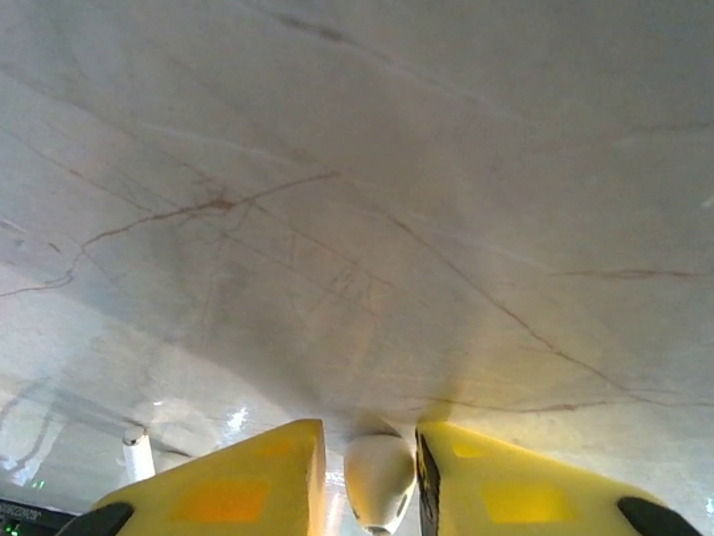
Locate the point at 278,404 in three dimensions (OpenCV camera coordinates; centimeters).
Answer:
(-1.5, 2.6, 9.9)

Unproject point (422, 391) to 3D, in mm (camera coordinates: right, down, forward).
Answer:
(10, 19, 80)

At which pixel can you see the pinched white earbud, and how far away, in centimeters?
[381,485], 9.3 centimeters

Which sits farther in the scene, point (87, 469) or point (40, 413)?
point (87, 469)

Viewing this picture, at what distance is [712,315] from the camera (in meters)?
0.051

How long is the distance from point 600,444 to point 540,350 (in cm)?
2.9

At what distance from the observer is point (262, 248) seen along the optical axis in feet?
0.194

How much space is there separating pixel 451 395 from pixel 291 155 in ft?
0.157

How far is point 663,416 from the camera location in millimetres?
69

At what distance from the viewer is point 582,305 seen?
5.4 cm

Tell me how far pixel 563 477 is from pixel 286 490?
0.036 metres

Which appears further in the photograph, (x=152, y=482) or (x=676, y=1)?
(x=152, y=482)

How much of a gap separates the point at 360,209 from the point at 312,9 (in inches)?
0.78

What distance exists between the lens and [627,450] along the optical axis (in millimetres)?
80

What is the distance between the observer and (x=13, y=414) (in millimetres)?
160

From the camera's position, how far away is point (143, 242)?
6.4 centimetres

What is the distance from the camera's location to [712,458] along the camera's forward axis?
7.6cm

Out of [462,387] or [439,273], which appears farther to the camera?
[462,387]
